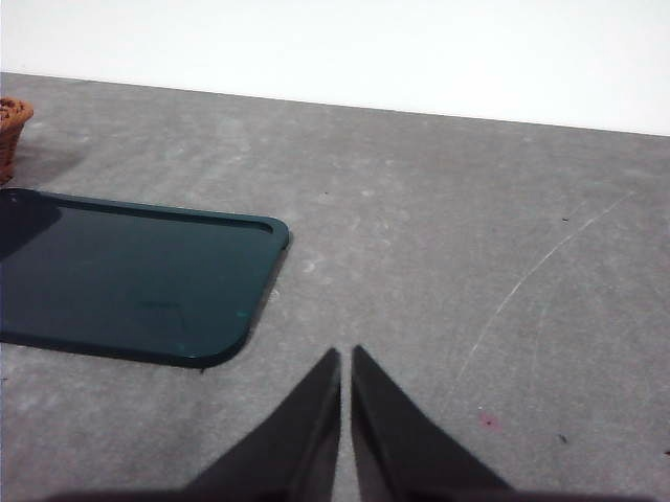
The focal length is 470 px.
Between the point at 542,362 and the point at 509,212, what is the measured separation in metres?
0.20

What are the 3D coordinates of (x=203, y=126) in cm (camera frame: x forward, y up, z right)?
(59.7, 15.6, -17.6)

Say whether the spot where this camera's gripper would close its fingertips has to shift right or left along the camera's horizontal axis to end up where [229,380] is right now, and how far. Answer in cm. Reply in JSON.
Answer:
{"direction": "left", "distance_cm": 6.4}

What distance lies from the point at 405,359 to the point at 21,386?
8.28 inches

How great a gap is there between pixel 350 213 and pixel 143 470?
0.883 feet

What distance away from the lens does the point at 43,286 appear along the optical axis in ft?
1.03

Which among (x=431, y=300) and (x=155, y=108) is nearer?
(x=431, y=300)

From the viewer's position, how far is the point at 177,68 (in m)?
0.70

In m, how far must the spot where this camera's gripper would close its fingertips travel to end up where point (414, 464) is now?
0.05

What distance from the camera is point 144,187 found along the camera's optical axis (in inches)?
17.61

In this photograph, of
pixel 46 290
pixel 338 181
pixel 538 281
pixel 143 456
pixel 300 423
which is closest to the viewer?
pixel 300 423

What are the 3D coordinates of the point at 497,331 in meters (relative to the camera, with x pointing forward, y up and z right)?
(0.309, -0.053, 0.101)

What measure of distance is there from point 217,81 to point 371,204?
0.40 m

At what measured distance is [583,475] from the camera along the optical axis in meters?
0.23

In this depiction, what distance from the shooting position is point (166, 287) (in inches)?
12.64

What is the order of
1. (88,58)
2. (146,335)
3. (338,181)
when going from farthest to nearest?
(88,58), (338,181), (146,335)

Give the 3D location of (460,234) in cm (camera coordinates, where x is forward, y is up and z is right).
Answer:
(40.9, 1.3, 10.1)

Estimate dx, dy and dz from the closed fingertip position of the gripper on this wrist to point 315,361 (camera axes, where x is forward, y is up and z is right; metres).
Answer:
(0.154, -0.036, -0.017)

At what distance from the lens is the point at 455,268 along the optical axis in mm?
366

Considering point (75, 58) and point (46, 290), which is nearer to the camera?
point (46, 290)

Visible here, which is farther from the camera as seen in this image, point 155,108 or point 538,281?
point 155,108

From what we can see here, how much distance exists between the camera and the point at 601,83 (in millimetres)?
642

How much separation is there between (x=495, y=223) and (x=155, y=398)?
1.033 feet

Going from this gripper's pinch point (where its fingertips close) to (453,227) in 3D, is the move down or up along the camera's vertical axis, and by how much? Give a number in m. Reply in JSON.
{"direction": "up", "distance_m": 0.049}

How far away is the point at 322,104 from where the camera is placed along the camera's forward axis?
27.71 inches

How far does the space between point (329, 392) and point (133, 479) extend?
166 millimetres

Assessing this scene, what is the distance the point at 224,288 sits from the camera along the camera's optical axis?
323mm
